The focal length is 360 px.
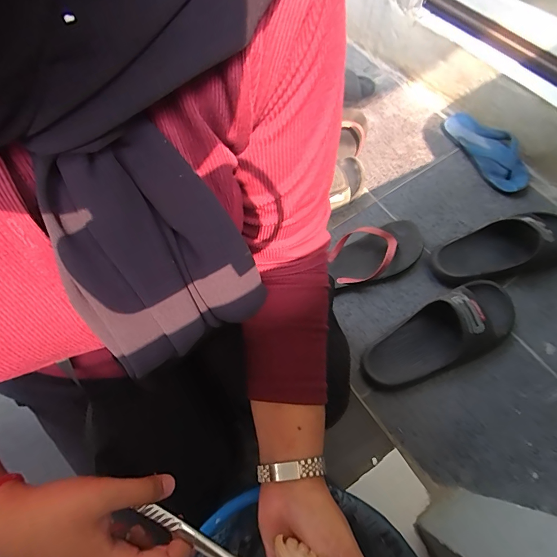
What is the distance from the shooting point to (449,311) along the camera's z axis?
1.959 feet

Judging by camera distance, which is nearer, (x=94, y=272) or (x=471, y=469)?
(x=94, y=272)

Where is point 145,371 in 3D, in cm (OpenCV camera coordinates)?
(-10.2, 7.1, 27.9)

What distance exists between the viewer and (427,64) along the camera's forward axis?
2.872ft

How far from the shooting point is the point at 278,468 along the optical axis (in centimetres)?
32.4

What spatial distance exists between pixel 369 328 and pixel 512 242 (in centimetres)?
30.9

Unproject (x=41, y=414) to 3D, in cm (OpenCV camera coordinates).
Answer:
(-27.5, 15.8, 42.2)

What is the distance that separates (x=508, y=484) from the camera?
1.807ft

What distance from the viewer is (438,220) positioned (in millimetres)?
761

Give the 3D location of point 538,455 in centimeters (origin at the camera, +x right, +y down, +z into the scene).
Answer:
(40.3, 27.5, 56.5)

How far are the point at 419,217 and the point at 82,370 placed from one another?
2.191ft

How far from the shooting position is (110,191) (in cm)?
16.8

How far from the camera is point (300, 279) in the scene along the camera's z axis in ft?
1.12

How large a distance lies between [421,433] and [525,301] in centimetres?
30.8

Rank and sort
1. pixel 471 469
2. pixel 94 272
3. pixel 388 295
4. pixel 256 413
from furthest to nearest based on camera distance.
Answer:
pixel 388 295 → pixel 471 469 → pixel 256 413 → pixel 94 272

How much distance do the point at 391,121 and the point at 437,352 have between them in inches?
22.67

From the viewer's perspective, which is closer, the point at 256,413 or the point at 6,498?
the point at 6,498

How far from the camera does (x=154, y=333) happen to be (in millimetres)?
240

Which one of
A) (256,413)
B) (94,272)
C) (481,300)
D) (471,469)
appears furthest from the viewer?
(481,300)

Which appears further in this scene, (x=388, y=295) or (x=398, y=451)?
(x=388, y=295)

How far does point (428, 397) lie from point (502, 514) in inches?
8.05

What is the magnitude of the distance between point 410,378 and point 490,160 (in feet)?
1.68

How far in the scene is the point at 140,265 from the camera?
19.6 centimetres
